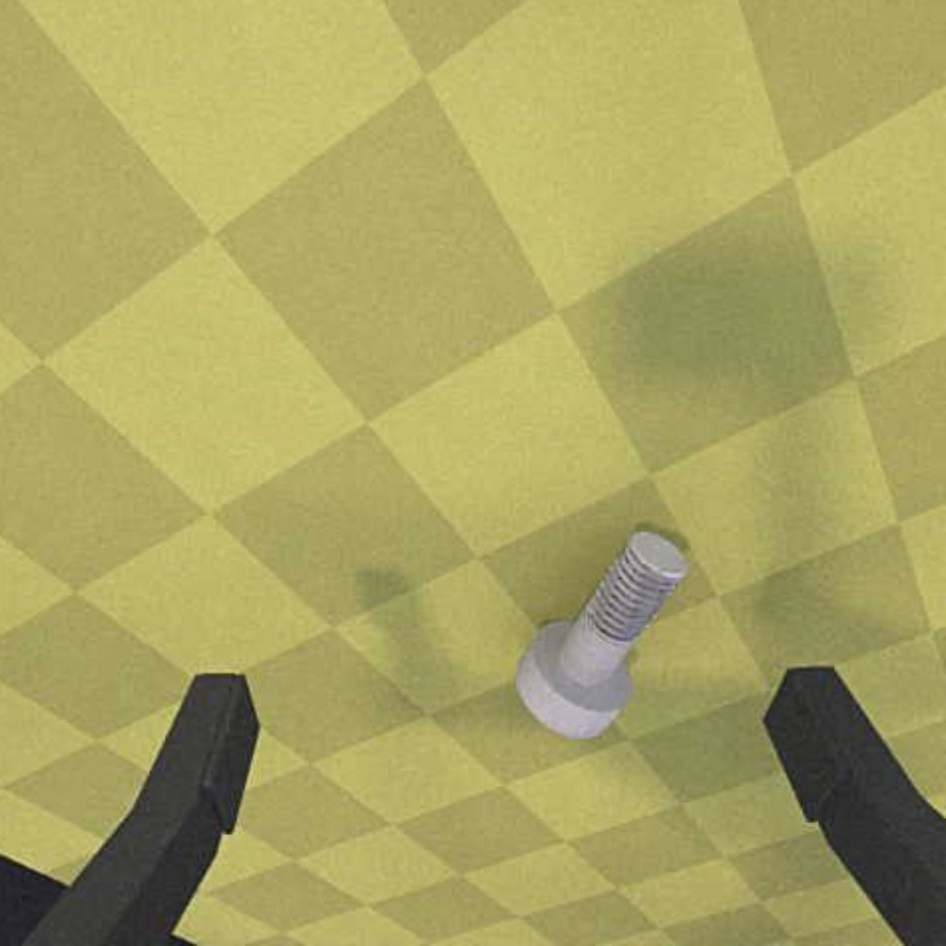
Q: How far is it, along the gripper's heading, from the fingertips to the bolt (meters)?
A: 0.032 metres
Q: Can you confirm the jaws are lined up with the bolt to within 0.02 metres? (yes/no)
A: no
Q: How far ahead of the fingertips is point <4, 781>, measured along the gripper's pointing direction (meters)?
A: 0.051 metres
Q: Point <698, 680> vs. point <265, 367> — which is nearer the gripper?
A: point <265, 367>
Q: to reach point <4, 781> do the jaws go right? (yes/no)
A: no
